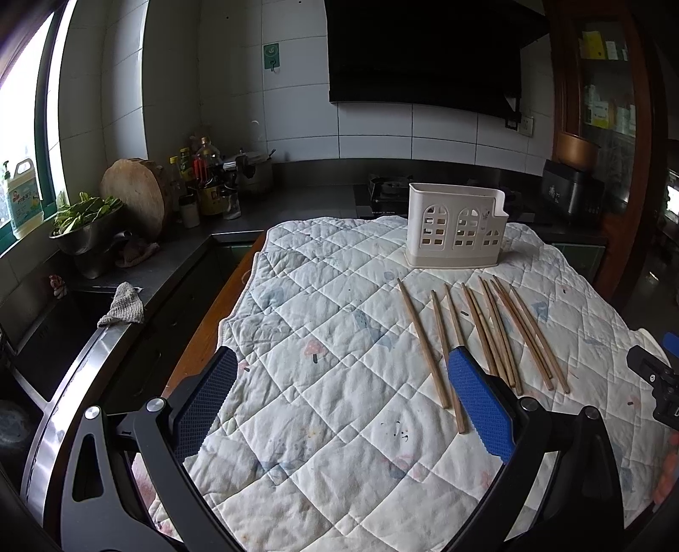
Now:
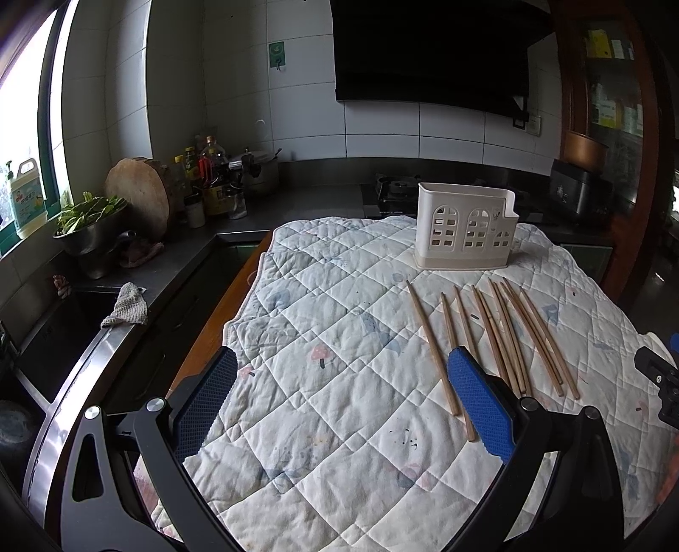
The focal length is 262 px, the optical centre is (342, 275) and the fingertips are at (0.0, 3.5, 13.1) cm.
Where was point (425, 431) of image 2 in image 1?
[416, 423]
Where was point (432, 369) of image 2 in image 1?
[422, 364]
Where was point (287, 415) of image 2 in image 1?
[281, 408]
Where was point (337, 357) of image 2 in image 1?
[329, 352]
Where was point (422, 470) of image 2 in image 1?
[414, 461]
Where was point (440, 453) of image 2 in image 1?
[431, 444]
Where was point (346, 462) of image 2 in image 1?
[338, 454]
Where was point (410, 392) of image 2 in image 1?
[401, 386]
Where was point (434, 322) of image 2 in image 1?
[425, 318]
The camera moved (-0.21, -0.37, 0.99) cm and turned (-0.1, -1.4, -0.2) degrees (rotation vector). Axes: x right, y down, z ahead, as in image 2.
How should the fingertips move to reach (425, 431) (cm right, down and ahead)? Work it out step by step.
Same point in image 1: (416, 423)
Lens distortion: too large to triangulate
Depth ≈ 20.8 cm
Right of the camera ≈ 8.0 cm
Down from the camera ≈ 14.9 cm
From the fingertips = (right, down, depth) − fingertips = (8.0, 14.9, 20.8) − (0.0, 3.5, 13.1) = (8.0, 11.4, 7.7) cm
Between the fingers? no
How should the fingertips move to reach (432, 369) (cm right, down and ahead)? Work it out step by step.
Same point in image 1: (422, 364)
Lens distortion: small
Corrected for the turn = (422, 364) rotated by (0.1, 1.4, 0.2) degrees = (429, 364)
Parallax in y = 364 − 369 = -5 px, too small to triangulate
Depth ≈ 27.4 cm
Right of the camera ≈ 10.3 cm
Down from the camera ≈ 10.8 cm
From the fingertips = (right, down, depth) − fingertips = (10.3, 10.8, 27.4) − (0.0, 3.5, 13.1) = (10.3, 7.3, 14.3) cm
Between the fingers? no
